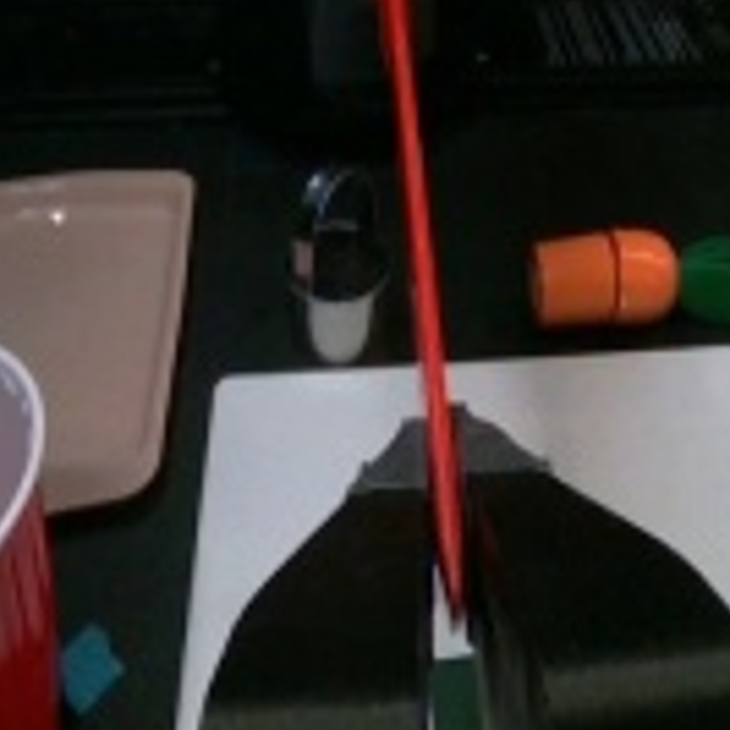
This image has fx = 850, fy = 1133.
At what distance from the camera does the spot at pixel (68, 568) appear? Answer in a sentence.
The distance between the camera and the spot at pixel (68, 568) comes out to 0.371m.
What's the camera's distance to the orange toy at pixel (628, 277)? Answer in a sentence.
The orange toy at pixel (628, 277) is at a depth of 0.440m.
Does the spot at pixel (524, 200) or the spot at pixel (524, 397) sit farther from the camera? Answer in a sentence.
Of the spot at pixel (524, 200) and the spot at pixel (524, 397), the one farther from the camera is the spot at pixel (524, 200).
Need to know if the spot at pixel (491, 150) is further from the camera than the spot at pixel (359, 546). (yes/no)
Yes.
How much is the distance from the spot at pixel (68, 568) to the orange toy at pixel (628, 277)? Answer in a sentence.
distance from the spot at pixel (68, 568) to the orange toy at pixel (628, 277) is roughly 0.292m
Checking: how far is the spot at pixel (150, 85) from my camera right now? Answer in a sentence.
Looking through the camera, the spot at pixel (150, 85) is about 0.632m away.
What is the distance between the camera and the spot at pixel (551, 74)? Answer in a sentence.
Measured from the camera, the spot at pixel (551, 74) is 0.615m away.
